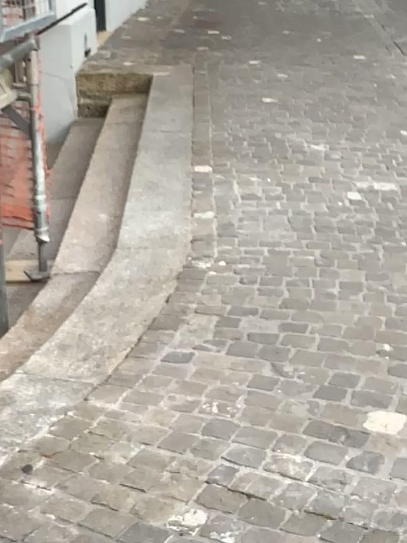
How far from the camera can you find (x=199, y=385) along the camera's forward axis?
3305 mm

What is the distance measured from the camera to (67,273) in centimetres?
447

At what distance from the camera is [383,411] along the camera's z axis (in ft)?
10.3

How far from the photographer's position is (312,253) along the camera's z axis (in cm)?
433

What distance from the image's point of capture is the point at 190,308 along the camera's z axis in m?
3.84

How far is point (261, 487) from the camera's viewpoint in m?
2.79

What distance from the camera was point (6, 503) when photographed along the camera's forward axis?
2754 mm
